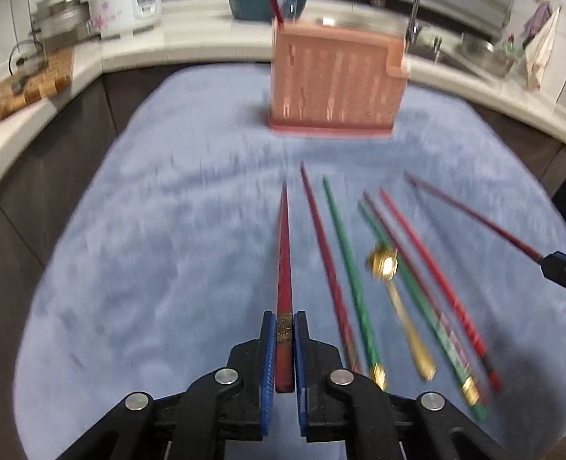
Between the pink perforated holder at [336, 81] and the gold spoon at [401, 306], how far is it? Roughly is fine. That's roughly 270 mm.
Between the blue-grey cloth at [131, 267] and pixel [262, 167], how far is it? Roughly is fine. That's roughly 176 mm.
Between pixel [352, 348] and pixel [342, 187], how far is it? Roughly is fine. That's roughly 174 mm.
